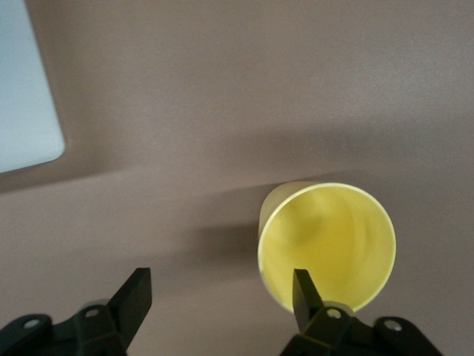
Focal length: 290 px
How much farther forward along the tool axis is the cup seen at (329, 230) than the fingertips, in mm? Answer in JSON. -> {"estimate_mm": 62}
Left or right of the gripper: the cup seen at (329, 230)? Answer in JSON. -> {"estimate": "right"}
